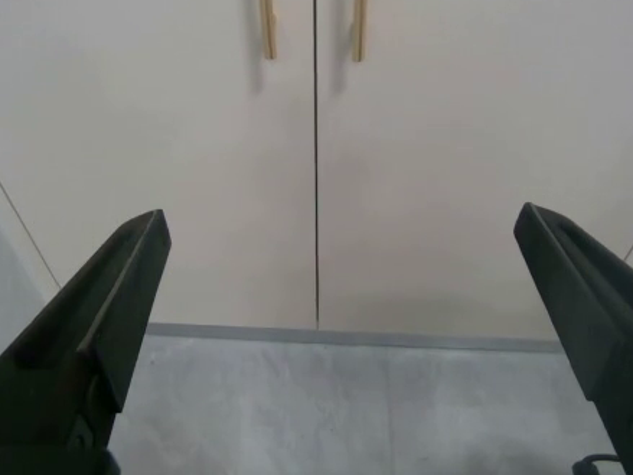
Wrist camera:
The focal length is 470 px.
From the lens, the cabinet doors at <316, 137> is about 47.8 centimeters away.
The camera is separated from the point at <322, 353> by 76.8 centimeters.
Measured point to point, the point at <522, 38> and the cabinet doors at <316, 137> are 20.3 centimeters apart.
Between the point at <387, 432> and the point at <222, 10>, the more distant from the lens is the point at <387, 432>.
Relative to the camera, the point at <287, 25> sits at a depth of 40.3 centimeters.
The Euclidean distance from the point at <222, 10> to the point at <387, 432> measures 57.5 centimeters.
